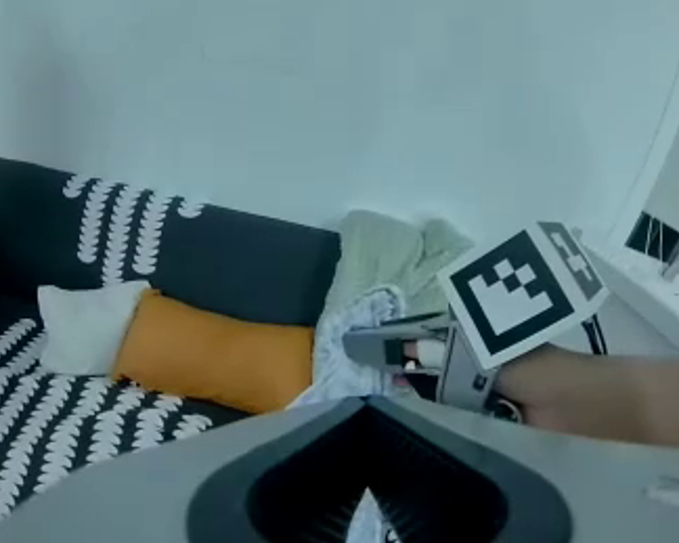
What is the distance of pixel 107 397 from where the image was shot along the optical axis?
473mm

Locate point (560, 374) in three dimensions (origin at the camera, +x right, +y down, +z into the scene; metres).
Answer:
(0.129, 0.063, 0.160)

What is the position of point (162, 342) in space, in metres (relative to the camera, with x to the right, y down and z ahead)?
(-0.321, 0.133, 0.535)

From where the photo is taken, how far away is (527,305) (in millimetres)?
151

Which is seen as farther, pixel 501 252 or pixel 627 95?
pixel 627 95

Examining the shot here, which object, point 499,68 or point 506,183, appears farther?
point 506,183

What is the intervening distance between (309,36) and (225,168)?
0.300 metres

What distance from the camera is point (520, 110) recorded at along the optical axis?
1.844ft

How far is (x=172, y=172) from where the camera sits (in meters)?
0.593

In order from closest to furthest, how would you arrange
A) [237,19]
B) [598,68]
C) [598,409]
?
1. [598,409]
2. [237,19]
3. [598,68]

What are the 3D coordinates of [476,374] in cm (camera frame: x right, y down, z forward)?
(7.9, 6.0, 17.1)

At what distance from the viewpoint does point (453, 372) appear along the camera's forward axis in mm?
180

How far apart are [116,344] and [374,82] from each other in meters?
0.685

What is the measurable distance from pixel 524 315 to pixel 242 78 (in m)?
0.596

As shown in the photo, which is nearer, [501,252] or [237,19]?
[501,252]

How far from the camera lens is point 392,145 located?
0.593 m

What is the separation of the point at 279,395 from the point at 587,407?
0.506 m

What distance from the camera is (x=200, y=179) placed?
603 millimetres

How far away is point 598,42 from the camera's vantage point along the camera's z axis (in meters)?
0.479

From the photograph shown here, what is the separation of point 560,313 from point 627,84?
85.2cm

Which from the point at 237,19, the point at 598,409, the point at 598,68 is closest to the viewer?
the point at 598,409

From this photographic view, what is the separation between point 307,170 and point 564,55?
61.9 centimetres

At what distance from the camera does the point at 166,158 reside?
57.7 centimetres
